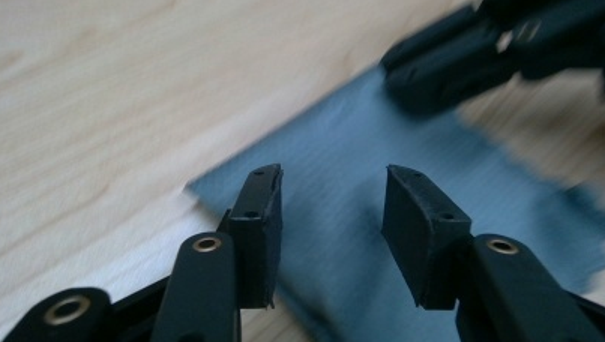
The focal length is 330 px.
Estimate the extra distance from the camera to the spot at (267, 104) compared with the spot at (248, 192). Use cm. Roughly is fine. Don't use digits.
seven centimetres
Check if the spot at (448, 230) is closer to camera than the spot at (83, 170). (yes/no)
yes
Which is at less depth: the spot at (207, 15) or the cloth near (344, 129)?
the cloth near (344, 129)
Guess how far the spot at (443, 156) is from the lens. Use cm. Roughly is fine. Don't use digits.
fourteen centimetres
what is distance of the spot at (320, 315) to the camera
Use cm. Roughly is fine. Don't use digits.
ten centimetres
